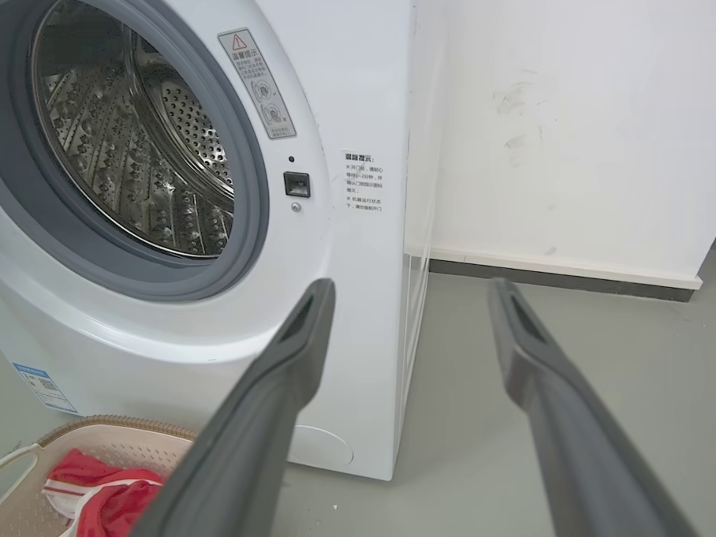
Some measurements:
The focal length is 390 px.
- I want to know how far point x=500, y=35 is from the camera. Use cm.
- About 72 cm
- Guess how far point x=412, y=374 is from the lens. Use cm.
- About 77 cm
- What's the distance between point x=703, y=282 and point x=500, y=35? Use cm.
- About 87 cm
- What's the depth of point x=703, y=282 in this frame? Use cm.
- About 95 cm
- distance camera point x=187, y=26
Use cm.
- About 30 cm
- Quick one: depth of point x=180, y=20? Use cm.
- About 30 cm
